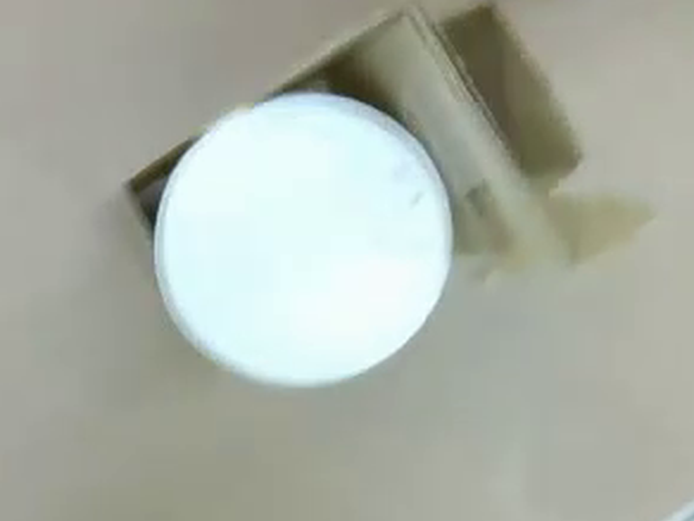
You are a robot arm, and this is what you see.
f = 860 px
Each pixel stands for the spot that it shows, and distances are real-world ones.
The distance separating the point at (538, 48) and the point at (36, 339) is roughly 31 cm.
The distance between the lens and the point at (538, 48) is 47 cm.
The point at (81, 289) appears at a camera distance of 42 cm.
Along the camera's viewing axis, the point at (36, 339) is 41 cm out.
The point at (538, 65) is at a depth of 47 cm.
